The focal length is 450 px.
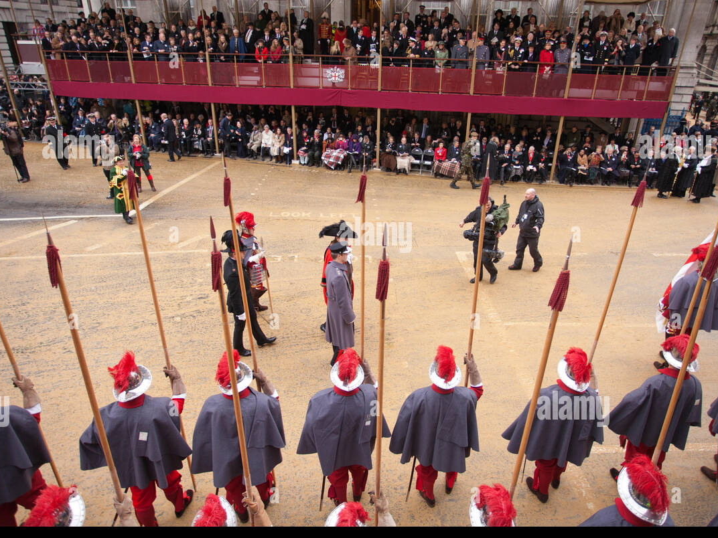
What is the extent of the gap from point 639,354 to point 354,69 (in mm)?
13681

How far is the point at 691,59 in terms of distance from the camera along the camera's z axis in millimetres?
18400

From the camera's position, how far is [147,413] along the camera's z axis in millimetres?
3854

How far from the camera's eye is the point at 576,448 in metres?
4.16

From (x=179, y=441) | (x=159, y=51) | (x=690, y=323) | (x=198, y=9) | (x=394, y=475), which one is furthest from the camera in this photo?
(x=198, y=9)

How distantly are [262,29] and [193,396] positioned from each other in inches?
689

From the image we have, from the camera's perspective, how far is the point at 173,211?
12583 mm

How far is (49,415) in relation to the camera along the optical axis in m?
5.68

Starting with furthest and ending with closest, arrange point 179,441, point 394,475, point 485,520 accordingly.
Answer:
1. point 394,475
2. point 179,441
3. point 485,520

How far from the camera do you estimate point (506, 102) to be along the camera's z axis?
1589 cm

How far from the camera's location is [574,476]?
485 cm

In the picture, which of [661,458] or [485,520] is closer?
[485,520]

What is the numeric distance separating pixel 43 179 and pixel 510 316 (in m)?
15.2

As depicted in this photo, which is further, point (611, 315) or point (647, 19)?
point (647, 19)

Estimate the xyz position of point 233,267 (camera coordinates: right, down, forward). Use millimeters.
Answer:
(-1713, -14, 6265)

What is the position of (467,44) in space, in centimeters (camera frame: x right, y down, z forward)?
(400, -824, 1639)

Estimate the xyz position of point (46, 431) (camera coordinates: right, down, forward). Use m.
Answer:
(-3.62, 1.89, 5.41)

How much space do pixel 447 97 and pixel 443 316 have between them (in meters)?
10.9

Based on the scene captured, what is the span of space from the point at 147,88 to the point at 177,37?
2.43m

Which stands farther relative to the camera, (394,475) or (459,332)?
(459,332)

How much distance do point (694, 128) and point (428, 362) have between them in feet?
61.9

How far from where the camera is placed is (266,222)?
11827 millimetres

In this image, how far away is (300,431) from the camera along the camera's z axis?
5499 mm
